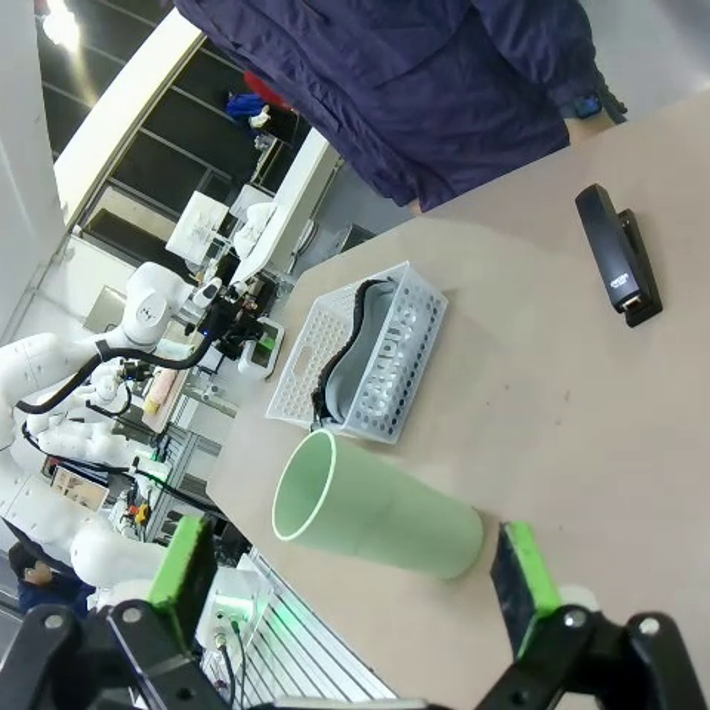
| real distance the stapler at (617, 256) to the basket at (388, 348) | 11.6 in |
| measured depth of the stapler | 14.0 in |
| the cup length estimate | 6.8 in |
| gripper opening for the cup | 2.9 in |
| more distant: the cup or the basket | the basket |
